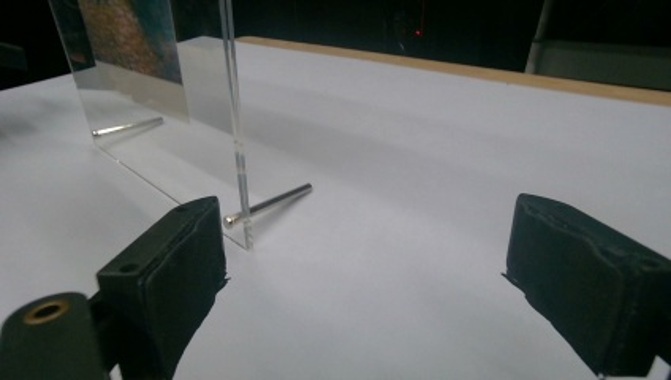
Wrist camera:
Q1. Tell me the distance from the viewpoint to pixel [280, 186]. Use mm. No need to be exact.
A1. 260 mm

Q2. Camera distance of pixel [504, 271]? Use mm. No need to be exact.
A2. 184 mm

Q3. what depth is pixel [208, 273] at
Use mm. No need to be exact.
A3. 81 mm

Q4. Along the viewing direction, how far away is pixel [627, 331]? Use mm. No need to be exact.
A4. 61 mm

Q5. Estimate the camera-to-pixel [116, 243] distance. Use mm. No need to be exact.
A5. 222 mm

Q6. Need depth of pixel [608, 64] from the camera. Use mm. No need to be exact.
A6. 1419 mm

